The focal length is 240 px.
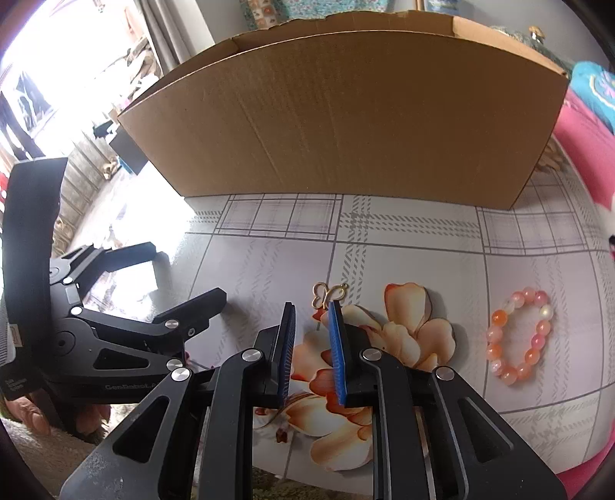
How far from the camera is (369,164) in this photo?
13.2cm

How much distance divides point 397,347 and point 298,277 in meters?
0.071

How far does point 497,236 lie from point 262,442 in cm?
19.4

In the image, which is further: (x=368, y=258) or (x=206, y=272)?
(x=206, y=272)

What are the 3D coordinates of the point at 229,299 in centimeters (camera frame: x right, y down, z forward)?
(-5.6, 3.1, 14.7)

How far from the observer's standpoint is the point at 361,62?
0.243 ft

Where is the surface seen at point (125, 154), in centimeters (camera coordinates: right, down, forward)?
(-115.1, -60.2, 100.4)

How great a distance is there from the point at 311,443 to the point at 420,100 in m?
0.178

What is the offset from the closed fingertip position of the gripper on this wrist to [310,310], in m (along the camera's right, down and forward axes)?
(-0.003, -0.003, 0.003)

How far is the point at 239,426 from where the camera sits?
46 mm

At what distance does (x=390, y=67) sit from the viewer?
0.239 ft

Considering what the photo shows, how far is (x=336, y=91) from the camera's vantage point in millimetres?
91

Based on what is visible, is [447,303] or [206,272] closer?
[447,303]

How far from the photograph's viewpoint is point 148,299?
163 mm

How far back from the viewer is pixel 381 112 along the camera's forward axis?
97 millimetres

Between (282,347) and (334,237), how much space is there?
0.281 ft

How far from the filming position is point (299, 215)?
6.55 inches

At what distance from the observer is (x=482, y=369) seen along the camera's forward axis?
9.2 centimetres

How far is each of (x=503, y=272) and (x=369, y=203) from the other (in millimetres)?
103

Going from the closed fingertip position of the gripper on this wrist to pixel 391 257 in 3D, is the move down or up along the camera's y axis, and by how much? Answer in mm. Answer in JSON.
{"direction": "up", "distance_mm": 34}

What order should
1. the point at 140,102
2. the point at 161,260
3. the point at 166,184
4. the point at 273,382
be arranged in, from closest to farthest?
the point at 273,382, the point at 140,102, the point at 161,260, the point at 166,184

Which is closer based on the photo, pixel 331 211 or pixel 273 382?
pixel 273 382

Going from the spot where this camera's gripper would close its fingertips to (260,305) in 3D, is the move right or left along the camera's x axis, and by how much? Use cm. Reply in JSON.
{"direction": "left", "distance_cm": 3.4}

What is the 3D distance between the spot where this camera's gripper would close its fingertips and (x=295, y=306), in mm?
15

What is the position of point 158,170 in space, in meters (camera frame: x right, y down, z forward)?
(-0.144, -0.076, 0.175)

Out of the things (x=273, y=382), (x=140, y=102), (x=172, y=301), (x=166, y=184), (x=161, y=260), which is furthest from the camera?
(x=166, y=184)

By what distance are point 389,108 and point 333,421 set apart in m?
0.158
